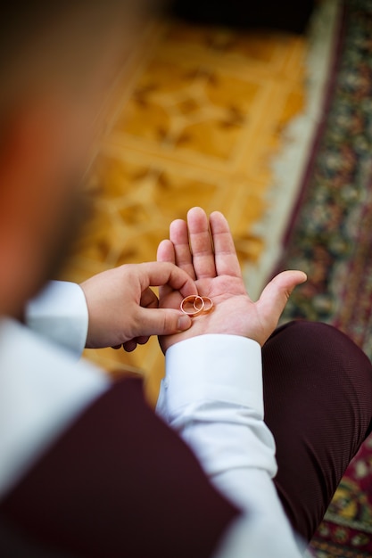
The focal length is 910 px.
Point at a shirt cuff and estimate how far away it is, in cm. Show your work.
Position in the image: (213, 373)
Edge pixels: (166, 375), (261, 370)
Size in the image = sqrt((261 - 166)^2 + (375 - 370)^2) = 95 px
Actual size ≈ 9.5 cm
Distance = focal length * actual size / size in the image = 910 * 9.5 / 95 = 91.0 cm
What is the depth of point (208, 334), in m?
0.94
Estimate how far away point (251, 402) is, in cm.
88.3
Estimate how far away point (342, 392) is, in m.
0.97
